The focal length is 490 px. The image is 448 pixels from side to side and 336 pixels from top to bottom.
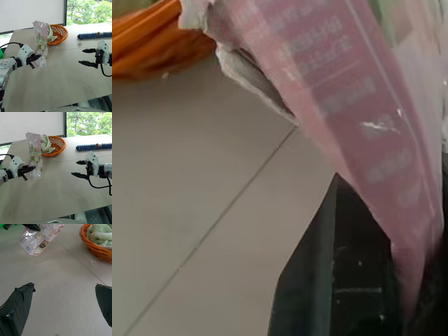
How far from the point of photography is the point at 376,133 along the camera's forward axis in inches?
2.32

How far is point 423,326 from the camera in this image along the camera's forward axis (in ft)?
0.216

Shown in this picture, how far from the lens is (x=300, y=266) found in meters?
0.061

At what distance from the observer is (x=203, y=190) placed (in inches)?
9.55

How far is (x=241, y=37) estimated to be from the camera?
0.062m

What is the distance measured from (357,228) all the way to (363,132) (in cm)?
1.2

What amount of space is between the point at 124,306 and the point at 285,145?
100 millimetres

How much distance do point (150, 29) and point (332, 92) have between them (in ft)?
0.641

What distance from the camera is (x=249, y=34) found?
0.061 m

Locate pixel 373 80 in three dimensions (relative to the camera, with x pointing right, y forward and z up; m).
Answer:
(0.011, 0.058, 0.011)

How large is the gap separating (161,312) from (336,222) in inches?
6.80

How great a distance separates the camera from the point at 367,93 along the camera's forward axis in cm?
5.8

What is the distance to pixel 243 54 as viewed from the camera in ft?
0.214

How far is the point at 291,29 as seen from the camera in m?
0.059

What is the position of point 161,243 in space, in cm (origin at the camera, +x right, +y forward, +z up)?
(-5.3, 23.6, -3.4)

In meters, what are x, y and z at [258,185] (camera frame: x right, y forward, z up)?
(-0.009, 0.233, -0.008)
